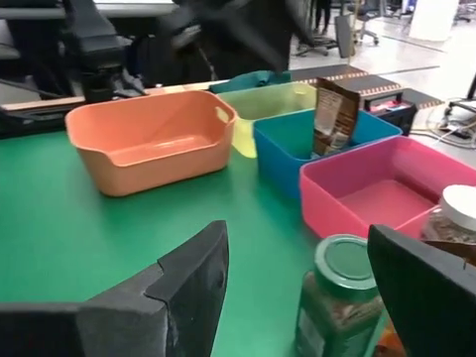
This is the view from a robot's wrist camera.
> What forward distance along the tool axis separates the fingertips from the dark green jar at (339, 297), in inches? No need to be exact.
2 inches
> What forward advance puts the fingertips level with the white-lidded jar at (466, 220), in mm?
118 millimeters
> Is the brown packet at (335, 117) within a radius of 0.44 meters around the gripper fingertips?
yes
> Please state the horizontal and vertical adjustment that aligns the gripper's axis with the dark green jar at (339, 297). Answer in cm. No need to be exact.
right 3 centimeters, down 7 centimeters
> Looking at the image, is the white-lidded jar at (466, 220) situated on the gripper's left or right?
right
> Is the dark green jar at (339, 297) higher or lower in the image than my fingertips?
lower
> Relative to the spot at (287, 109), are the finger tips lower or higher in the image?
lower
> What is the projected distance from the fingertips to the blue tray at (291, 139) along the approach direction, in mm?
390 millimeters
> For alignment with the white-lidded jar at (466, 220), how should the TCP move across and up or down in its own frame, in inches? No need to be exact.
right 5 inches, down 2 inches
